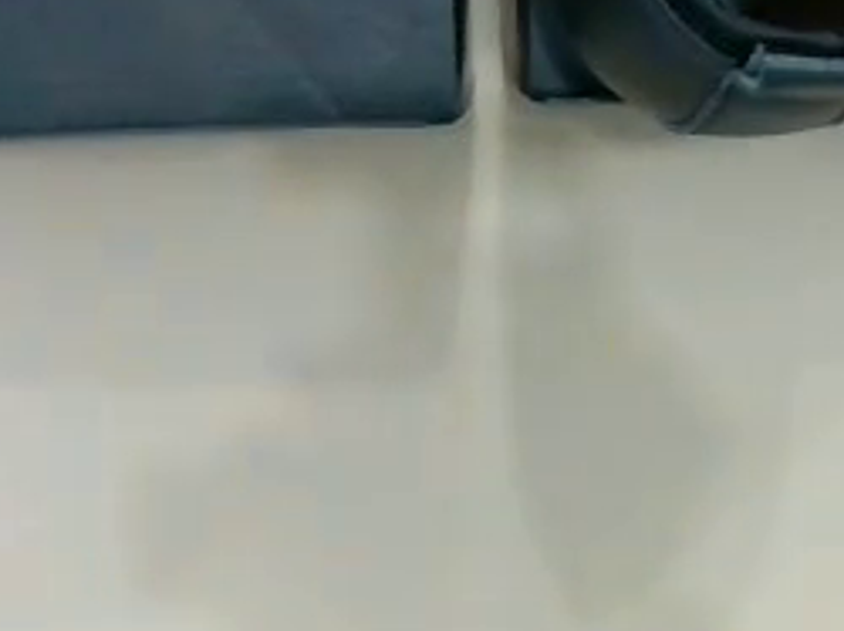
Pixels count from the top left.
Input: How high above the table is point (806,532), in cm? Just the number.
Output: 0.0
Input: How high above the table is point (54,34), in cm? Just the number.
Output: 7.2
